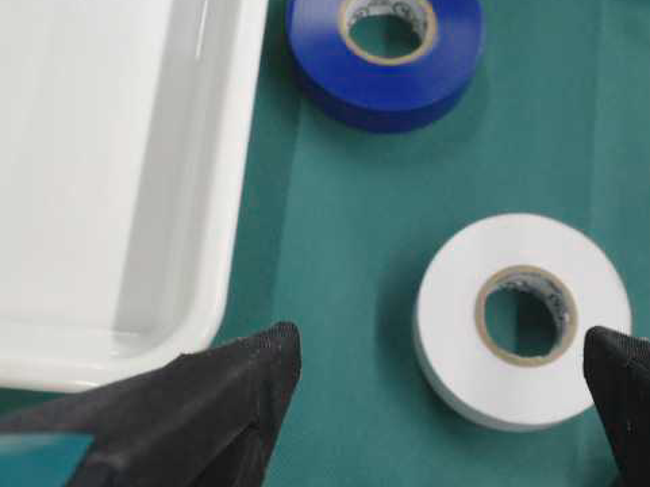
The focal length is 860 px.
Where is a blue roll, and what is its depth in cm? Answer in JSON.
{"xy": [380, 95], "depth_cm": 31.2}
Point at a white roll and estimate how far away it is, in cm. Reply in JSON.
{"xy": [530, 253], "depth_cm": 30.4}
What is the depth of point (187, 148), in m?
0.313
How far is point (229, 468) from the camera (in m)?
0.139
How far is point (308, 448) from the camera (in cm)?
29.2
